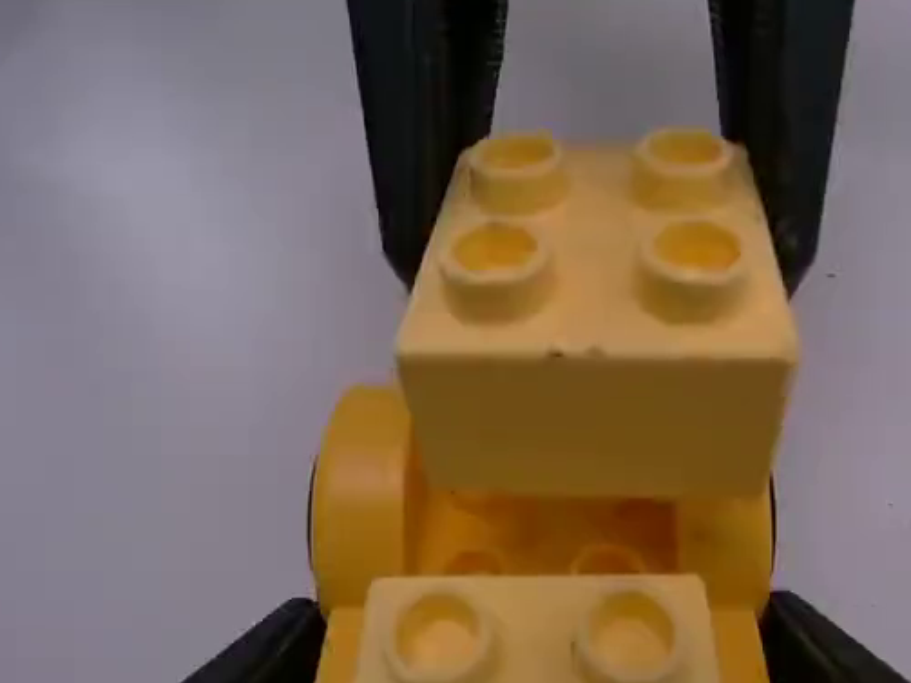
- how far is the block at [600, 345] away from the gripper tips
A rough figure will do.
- Straight-line range from the fingertips to the block at [600, 345]: 0.05 m.
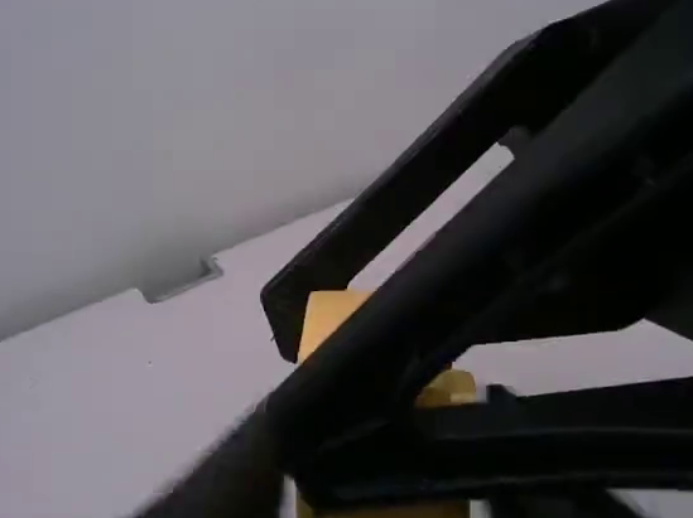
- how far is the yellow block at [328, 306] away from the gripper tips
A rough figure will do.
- Straight-line range from the fingertips to the yellow block at [328, 306]: 0.03 m.
